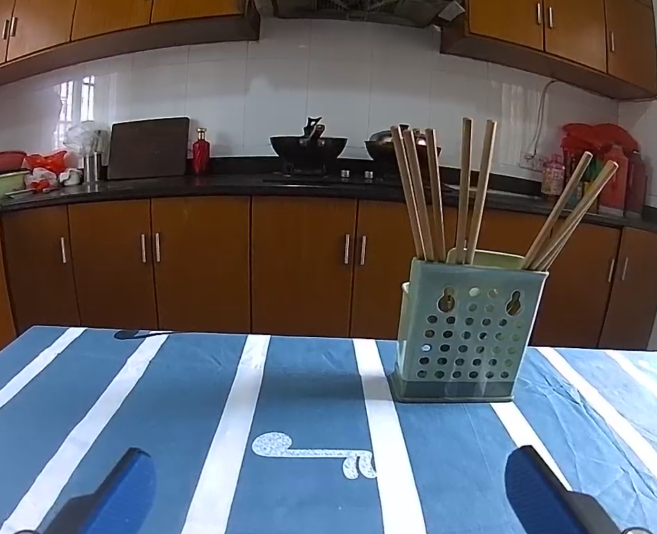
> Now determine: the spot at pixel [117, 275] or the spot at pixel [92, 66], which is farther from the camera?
The spot at pixel [92, 66]
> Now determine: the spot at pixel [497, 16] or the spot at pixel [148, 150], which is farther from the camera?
The spot at pixel [148, 150]
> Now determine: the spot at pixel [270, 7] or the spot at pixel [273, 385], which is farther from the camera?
The spot at pixel [270, 7]
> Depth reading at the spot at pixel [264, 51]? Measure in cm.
~189 centimetres
